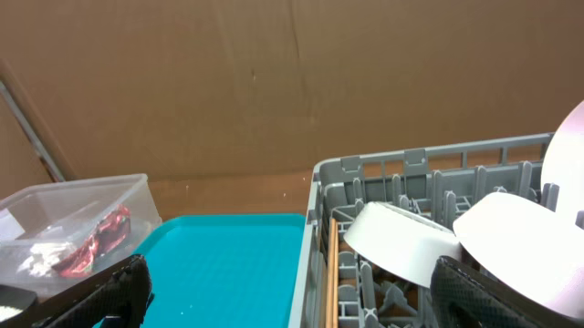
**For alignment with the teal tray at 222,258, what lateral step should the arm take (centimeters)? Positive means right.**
-10.5

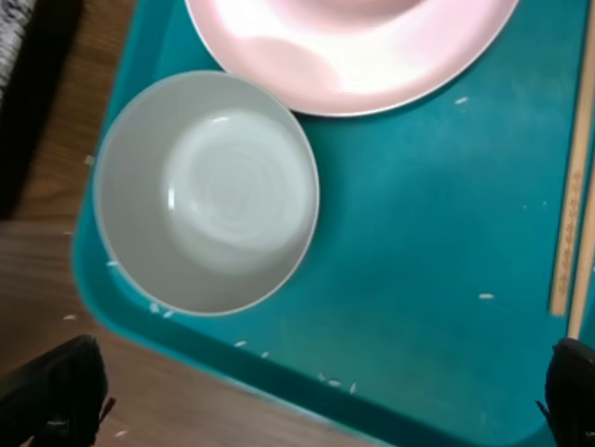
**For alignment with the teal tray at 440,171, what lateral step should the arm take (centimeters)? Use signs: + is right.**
6.2

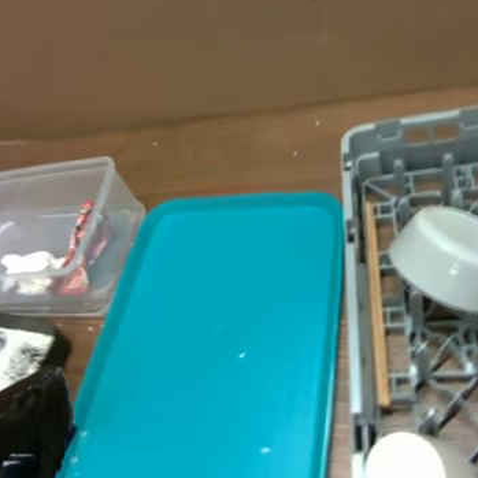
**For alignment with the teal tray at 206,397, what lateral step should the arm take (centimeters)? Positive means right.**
-8.4

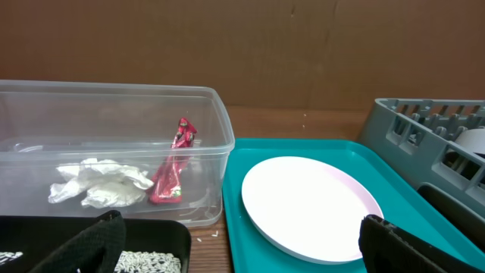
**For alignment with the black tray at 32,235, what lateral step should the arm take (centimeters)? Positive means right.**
-20.2

